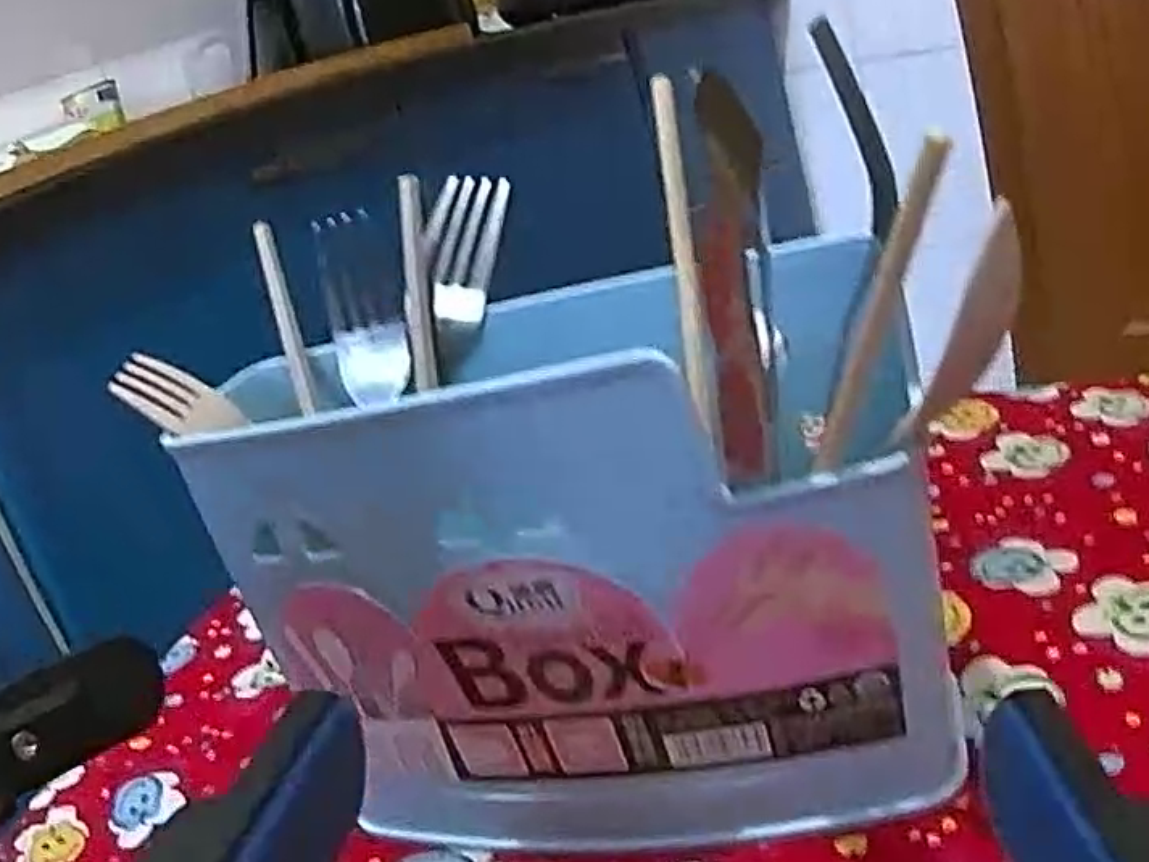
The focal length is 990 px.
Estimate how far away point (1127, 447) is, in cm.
39.2
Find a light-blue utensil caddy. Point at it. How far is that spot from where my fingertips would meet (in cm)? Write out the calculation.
Where the fingertips would meet: at (676, 717), depth ≈ 12.9 cm
Light-blue utensil caddy: at (661, 651), depth ≈ 23.2 cm
Ahead = object depth - fingertip depth = 23.2 - 12.9 = 10.3 cm
Right of the fingertips ≈ -0.3 cm
Down from the fingertips ≈ 1.3 cm
Total distance = √(ahead² + right² + down²) = √(10.3² + (-0.3)² + 1.3²) = 10.4 cm
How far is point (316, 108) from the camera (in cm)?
76.4
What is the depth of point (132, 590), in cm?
65.3
